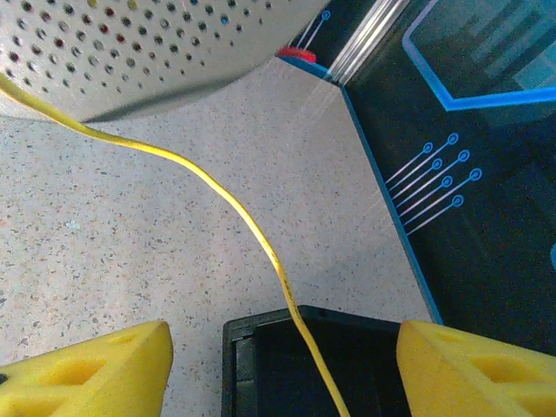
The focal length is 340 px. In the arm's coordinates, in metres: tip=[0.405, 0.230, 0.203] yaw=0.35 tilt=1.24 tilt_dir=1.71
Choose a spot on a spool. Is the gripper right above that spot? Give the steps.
Spool: pixel (130, 52)
Going straight down, the gripper lands: below the image
Offset right in the image ≈ -0.063 m
Offset up in the image ≈ 0.059 m
Image right, in the arm's axes = (cos(yaw), sin(yaw)) = (cos(0.35), sin(0.35)) = (0.939, 0.343)
Image up, in the arm's axes = (-sin(yaw), cos(yaw)) = (-0.343, 0.939)
Move = offset right · image right + offset up · image up = -0.063 · (0.939, 0.343) + 0.059 · (-0.343, 0.939) = (-0.079, 0.034) m
Goal = tip + move = (0.405, 0.230) + (-0.079, 0.034) = (0.326, 0.264) m
Length of the move = √((-0.079)² + 0.034²) = 0.086 m
Lined up (within 0.02 m)? 0.086 ≥ 0.02, so no
